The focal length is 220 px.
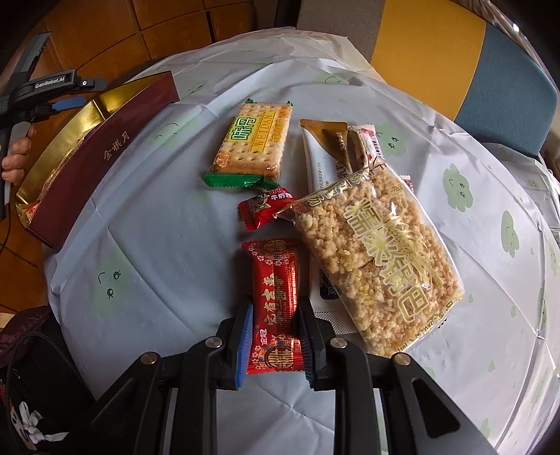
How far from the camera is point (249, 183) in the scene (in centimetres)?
15.1

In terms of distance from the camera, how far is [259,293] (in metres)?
0.111

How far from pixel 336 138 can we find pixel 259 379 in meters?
0.188

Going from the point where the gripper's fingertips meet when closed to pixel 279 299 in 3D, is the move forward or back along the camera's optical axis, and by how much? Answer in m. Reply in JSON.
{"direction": "back", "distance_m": 0.019}

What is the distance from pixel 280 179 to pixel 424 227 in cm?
10.8

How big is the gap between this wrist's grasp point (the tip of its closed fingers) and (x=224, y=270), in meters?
0.039

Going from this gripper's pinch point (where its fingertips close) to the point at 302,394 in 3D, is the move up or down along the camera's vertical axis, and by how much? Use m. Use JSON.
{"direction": "down", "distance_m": 0.049}

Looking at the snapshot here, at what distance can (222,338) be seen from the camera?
80 millimetres

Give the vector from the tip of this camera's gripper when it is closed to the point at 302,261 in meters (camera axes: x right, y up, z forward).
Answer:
(0.016, 0.026, 0.003)

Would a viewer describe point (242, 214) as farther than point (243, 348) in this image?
Yes

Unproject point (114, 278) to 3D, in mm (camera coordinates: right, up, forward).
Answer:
(-122, -26, 129)

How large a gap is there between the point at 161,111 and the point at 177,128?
0.068m

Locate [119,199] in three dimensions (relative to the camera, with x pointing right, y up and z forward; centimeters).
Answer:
(-15.3, 4.4, 16.7)

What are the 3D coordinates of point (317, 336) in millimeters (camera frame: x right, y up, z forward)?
(18, -38, 82)

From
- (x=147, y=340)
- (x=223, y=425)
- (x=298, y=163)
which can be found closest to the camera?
(x=223, y=425)

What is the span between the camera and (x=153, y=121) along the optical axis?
214 millimetres

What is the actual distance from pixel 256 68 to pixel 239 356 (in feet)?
1.248

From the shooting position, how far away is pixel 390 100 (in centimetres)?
21.3

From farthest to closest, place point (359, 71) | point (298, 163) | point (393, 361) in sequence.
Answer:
point (359, 71) → point (298, 163) → point (393, 361)

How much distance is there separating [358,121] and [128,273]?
25.8 cm

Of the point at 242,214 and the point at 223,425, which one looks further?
the point at 242,214

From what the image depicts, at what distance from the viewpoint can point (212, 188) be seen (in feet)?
0.516

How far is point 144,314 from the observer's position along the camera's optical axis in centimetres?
11.9

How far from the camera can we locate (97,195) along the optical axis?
0.171 metres

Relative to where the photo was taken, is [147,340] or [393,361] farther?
[147,340]

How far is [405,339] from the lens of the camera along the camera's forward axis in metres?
0.091

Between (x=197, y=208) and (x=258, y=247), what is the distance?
0.061 metres
